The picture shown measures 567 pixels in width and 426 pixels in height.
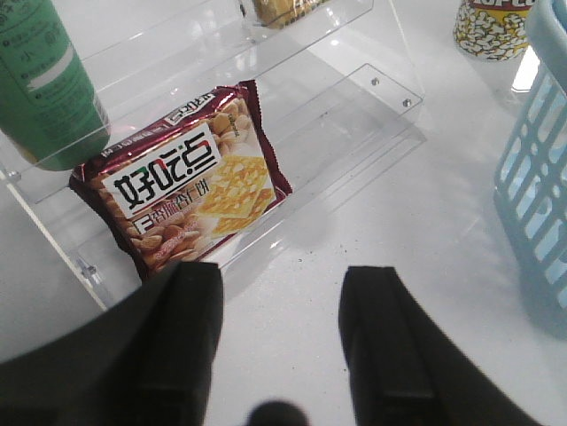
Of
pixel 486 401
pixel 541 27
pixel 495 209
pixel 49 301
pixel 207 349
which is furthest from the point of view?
pixel 495 209

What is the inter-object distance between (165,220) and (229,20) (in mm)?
368

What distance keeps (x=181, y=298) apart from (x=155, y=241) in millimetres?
232

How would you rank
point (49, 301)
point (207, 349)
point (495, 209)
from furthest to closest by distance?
point (495, 209) > point (49, 301) > point (207, 349)

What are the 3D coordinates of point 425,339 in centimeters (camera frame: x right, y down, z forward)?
(2.7, 2.8, 8.4)

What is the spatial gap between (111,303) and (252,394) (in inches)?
5.31

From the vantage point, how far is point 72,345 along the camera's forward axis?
0.075m

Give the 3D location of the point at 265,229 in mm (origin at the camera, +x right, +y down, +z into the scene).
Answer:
(-17, 33, 395)

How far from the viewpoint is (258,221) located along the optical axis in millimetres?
385

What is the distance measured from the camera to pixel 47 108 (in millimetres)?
270

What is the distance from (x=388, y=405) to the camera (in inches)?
2.80

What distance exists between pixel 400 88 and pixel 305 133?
12.7cm

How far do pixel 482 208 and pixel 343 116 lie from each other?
170 millimetres

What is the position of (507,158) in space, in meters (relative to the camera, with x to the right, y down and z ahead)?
(0.189, -0.030, 0.371)

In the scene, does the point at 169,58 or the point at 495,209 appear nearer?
the point at 495,209

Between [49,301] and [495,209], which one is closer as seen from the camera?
[49,301]

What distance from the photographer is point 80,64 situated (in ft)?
0.934

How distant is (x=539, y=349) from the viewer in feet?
1.082

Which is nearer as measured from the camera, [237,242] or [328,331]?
[328,331]

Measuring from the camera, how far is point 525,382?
31.7 cm

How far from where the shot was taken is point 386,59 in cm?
52.9

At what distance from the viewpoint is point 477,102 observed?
48.0 centimetres

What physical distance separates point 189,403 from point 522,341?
33.4 centimetres
